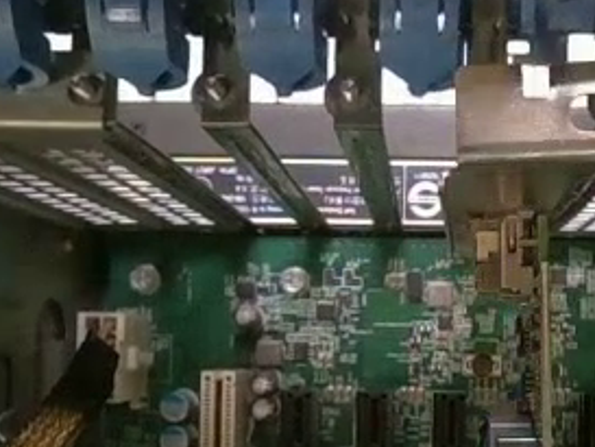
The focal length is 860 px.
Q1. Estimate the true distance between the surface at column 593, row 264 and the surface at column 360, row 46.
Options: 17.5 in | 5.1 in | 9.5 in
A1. 5.1 in

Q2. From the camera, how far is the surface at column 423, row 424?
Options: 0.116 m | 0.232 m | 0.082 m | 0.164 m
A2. 0.232 m

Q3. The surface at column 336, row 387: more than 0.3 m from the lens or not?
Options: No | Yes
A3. No

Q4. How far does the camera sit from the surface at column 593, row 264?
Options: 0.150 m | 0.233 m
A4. 0.233 m

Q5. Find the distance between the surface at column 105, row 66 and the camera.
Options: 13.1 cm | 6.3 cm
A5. 13.1 cm

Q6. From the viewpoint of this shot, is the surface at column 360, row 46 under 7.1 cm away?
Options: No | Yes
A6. No

